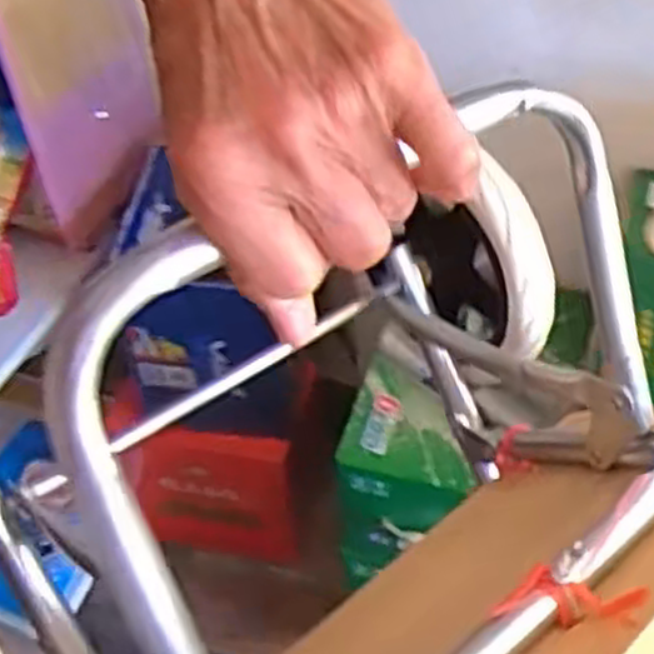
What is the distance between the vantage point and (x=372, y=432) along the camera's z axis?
0.937 meters

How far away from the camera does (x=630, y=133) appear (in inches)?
34.60

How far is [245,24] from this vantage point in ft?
0.894

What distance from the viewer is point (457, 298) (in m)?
0.547

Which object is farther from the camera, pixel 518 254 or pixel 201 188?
pixel 518 254

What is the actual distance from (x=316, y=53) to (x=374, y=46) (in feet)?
0.055

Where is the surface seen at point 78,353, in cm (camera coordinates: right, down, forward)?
(-6.2, 0.7, 26.5)

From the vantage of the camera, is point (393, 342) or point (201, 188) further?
point (393, 342)

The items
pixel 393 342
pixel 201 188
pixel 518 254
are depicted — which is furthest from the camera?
pixel 393 342

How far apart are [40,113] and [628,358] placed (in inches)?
33.65

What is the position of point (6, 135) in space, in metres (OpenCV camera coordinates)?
(-0.332, -0.201, 1.116)

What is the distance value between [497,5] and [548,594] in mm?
618

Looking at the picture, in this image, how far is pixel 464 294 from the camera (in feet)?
1.784

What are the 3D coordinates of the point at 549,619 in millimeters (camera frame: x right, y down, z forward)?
(80, 105, 343)

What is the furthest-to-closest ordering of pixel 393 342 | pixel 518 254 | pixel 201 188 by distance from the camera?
pixel 393 342 > pixel 518 254 > pixel 201 188

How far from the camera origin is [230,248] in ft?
0.916

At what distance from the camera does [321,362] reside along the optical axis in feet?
4.125

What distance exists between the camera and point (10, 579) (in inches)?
16.87

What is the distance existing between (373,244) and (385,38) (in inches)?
2.24

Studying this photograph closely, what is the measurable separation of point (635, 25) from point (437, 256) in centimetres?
38.5

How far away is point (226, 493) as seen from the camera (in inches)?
52.61

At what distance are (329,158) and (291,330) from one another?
0.063 m
